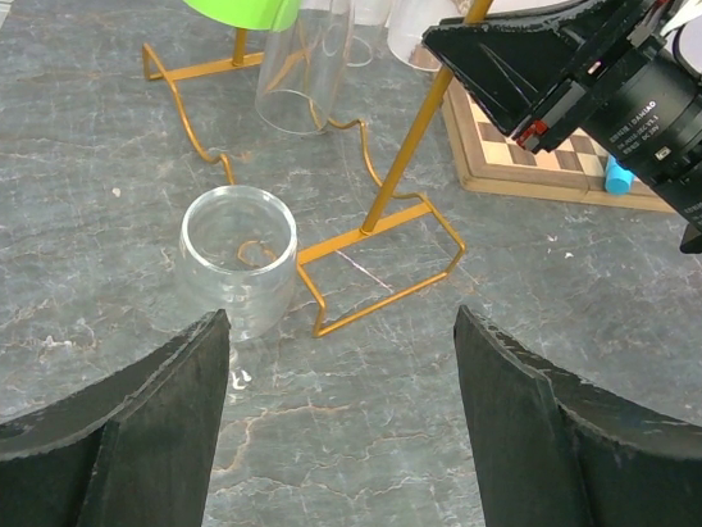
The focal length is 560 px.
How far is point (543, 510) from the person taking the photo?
85 millimetres

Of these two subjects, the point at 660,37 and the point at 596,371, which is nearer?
the point at 660,37

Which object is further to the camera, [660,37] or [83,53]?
[83,53]

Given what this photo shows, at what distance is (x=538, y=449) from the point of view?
8.6cm

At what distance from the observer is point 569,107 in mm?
294

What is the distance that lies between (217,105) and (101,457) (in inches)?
21.92

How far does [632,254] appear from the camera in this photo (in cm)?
60.9

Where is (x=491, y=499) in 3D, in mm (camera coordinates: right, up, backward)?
(29, -49, -115)

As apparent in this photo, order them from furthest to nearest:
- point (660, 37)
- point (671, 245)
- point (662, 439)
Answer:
point (671, 245) > point (660, 37) > point (662, 439)

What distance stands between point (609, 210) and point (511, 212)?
0.131 m

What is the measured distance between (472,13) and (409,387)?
0.285 m

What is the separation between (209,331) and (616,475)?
0.300 feet

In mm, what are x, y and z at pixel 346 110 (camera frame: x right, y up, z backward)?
(-5, 173, -627)

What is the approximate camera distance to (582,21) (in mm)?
271

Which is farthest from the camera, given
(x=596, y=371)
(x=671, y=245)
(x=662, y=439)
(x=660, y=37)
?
(x=671, y=245)

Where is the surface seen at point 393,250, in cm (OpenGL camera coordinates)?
(4.1, 1.2, -53.2)

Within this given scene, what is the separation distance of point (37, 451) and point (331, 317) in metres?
0.417

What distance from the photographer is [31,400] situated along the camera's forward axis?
38.5 cm

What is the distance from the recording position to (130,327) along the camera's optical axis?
43.1cm

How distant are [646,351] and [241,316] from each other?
1.376 feet

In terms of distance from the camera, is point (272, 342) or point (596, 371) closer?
point (272, 342)

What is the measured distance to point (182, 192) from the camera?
0.513 meters

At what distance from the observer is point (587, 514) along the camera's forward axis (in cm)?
6.9
